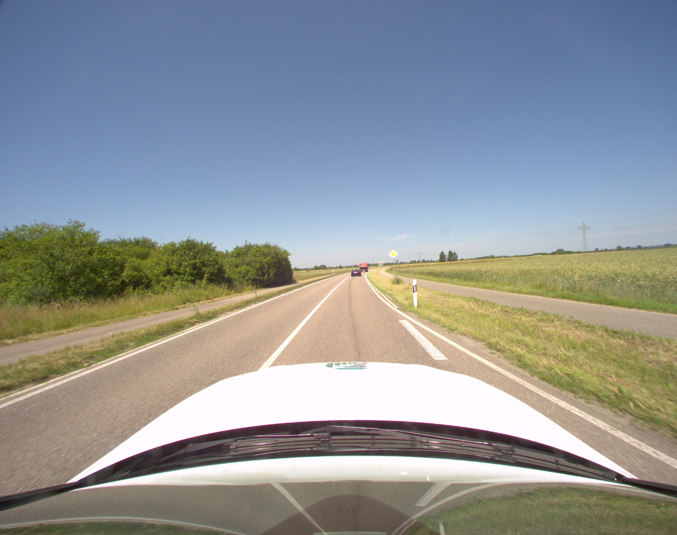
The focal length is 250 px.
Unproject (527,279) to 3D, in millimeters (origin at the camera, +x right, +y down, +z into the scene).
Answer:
(10301, 768, 14163)

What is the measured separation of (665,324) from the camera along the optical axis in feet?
18.9

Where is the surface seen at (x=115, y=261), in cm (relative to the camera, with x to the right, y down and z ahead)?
(-1678, -30, 1867)

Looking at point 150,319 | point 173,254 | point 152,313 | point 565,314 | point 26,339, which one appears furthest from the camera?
point 173,254

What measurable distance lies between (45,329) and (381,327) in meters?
13.6

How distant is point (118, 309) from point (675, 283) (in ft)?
80.8

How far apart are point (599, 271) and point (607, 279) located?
71.8 inches

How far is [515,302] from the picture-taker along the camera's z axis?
983 centimetres

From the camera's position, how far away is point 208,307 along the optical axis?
621 inches

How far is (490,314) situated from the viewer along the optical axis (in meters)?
8.04

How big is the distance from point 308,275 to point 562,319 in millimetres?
54117

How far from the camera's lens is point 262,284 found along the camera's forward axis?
3056cm

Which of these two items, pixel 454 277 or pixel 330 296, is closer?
pixel 330 296

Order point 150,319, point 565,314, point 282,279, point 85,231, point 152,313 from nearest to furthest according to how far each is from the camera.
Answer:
point 565,314 < point 150,319 < point 152,313 < point 85,231 < point 282,279

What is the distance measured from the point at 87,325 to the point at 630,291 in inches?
847

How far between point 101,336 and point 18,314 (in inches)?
237

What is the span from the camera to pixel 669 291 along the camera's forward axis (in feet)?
26.3

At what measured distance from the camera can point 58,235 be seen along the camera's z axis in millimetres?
16401

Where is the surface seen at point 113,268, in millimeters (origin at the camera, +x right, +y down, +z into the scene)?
(-17152, 193, 18914)

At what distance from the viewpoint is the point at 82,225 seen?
18.6m

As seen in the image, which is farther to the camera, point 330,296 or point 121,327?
point 330,296

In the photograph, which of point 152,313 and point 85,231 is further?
point 85,231

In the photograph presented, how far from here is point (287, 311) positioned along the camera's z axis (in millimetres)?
9302
